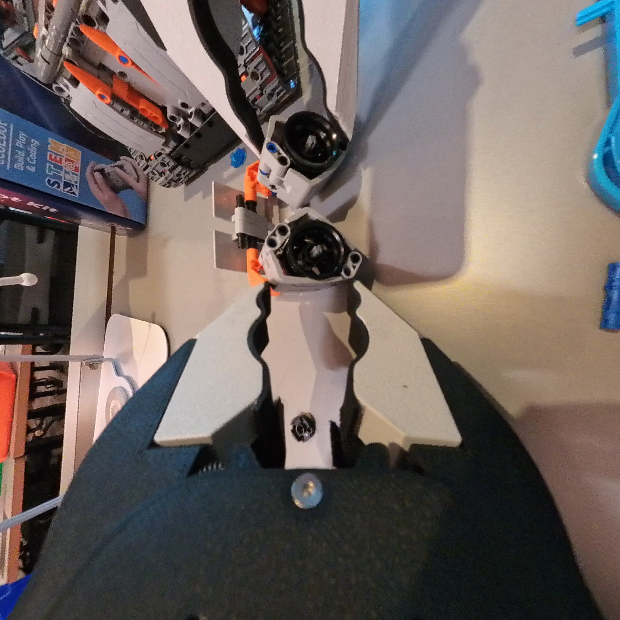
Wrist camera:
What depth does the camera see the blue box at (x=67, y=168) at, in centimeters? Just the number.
25.6
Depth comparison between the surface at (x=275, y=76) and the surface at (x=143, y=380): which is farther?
surface at (x=143, y=380)
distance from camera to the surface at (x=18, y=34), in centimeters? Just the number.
22.9
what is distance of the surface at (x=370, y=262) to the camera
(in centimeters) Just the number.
15.0
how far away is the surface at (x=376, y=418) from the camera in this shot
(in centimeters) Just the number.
6.7
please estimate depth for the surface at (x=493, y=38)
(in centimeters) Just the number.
12.2
